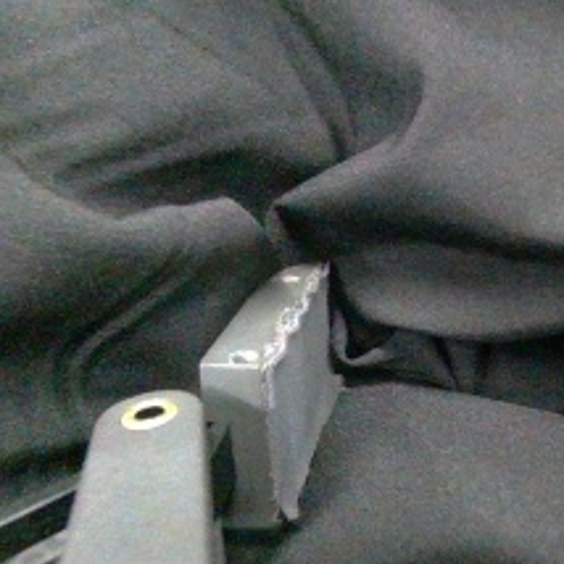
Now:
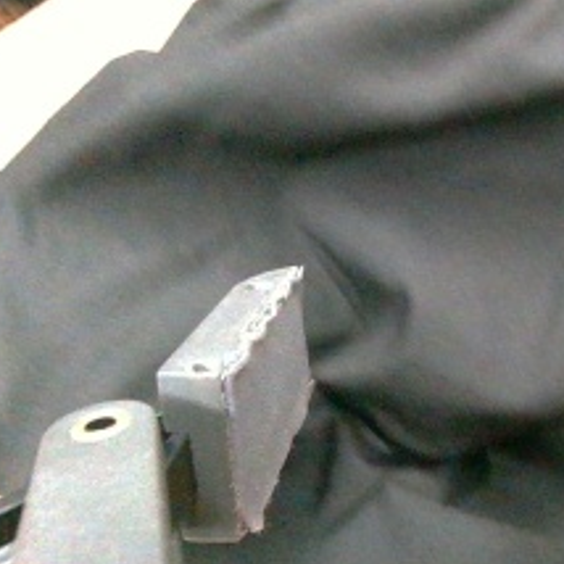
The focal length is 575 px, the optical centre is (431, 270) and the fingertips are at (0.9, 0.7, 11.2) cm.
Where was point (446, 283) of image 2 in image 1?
[480, 81]
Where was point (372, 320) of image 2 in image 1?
[370, 117]
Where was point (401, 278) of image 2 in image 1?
[419, 66]
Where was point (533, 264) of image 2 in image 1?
out of view
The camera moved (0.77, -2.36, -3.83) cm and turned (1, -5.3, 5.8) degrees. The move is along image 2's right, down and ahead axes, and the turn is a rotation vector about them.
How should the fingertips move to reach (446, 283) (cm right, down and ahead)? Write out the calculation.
In image 1: (480, 81)
Lens distortion: small
Corrected for the turn = (480, 81) rotated by (-1, 5.3, -5.8) degrees = (515, 83)
Disparity in y = 83 − 283 = -200 px
Pixels from centre = 83 − 270 = -187 px
Depth = (focal length × move down − pixels from centre × move ahead) ÷ disparity = (575 × (-2.36) − (-187) × (-3.83)) ÷ (-200) = (-1357 − 716.21) ÷ (-200) = -2073.21 ÷ (-200) = 10.4 cm
Right of the camera = (x − centre x) × depth ÷ focal length = (446 − 431) × 10.4 ÷ 575 = 0.3 cm
Down from the camera = (y − centre y) × depth ÷ focal length = (283 − 270) × 10.4 ÷ 575 = 0.2 cm
Offset = (right, down, depth) − fingertips = (0.3, 0.2, 10.4) − (0.9, 0.7, 11.2) = (-0.6, -0.5, -0.8) cm
Between the fingers? yes
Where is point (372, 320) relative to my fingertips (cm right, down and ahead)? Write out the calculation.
In image 1: (370, 117)
Lens distortion: small
Corrected for the turn = (370, 117) rotated by (-1, 5.3, -5.8) degrees = (409, 133)
Disparity in y = 133 − 320 = -187 px
Pixels from centre = 133 − 270 = -137 px
Depth = (focal length × move down − pixels from centre × move ahead) ÷ disparity = (575 × (-2.36) − (-137) × (-3.83)) ÷ (-187) = (-1357 − 524.71) ÷ (-187) = -1881.71 ÷ (-187) = 10.1 cm
Right of the camera = (x − centre x) × depth ÷ focal length = (372 − 431) × 10.1 ÷ 575 = -1.0 cm
Down from the camera = (y − centre y) × depth ÷ focal length = (320 − 270) × 10.1 ÷ 575 = 0.9 cm
Offset = (right, down, depth) − fingertips = (-1.0, 0.9, 10.1) − (0.9, 0.7, 11.2) = (-1.9, 0.2, -1.1) cm
Between the fingers? yes
